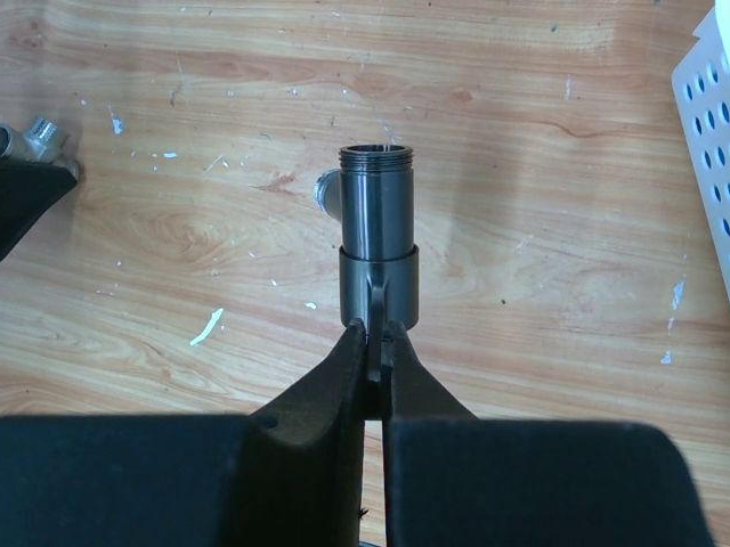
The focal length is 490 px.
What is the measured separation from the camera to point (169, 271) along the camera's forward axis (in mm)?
313

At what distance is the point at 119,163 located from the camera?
31.4cm

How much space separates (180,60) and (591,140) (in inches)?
9.22

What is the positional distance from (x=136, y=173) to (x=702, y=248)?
318 millimetres

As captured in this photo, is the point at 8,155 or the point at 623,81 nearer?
the point at 623,81

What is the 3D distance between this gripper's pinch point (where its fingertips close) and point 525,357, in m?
0.133

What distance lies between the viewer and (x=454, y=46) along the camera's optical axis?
0.244 meters

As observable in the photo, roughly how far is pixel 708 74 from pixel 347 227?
144mm

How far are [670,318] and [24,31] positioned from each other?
41.6 centimetres

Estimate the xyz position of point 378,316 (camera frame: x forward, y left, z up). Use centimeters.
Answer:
(16.7, -0.5, -1.4)

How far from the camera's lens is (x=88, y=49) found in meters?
0.311

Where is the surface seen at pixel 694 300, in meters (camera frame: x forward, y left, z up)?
(0.224, -0.159, -0.013)

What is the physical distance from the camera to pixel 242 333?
30.2 cm

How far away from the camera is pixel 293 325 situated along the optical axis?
29.1cm

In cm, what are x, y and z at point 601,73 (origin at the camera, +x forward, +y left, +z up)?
(22.5, -11.3, 9.6)

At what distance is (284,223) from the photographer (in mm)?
285

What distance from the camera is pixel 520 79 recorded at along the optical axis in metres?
0.237

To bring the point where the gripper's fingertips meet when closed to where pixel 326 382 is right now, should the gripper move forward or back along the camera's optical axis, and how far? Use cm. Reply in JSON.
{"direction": "back", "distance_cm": 5.2}

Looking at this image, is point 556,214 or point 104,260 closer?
point 556,214

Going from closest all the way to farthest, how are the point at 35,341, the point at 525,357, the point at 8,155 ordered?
1. the point at 525,357
2. the point at 8,155
3. the point at 35,341

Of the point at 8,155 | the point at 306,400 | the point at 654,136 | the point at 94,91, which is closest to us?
the point at 306,400

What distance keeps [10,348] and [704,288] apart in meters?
0.437

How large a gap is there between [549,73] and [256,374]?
0.233 m

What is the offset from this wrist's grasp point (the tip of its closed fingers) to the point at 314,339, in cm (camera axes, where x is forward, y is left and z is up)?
(13.9, 3.4, -1.9)

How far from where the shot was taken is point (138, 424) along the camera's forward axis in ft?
0.117

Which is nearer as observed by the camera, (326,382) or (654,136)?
(326,382)

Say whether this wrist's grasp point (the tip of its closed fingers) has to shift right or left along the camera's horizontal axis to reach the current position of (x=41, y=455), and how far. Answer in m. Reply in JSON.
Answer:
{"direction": "left", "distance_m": 0.026}
